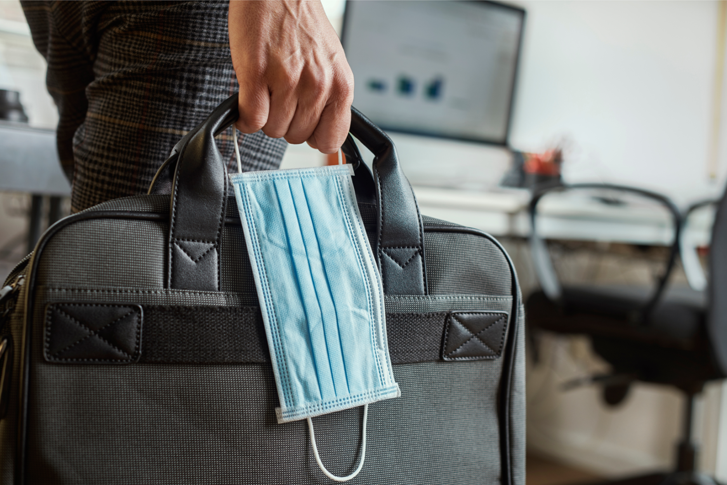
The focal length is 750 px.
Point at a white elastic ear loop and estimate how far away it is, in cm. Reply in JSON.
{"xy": [236, 149], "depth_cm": 64.4}
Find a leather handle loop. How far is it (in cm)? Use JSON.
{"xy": [211, 202], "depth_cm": 60.2}
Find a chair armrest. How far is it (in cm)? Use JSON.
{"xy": [546, 260], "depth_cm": 142.6}
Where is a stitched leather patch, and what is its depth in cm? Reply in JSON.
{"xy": [92, 333], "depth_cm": 56.7}
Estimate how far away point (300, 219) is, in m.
0.65
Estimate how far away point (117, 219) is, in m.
0.59
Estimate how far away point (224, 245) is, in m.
0.62
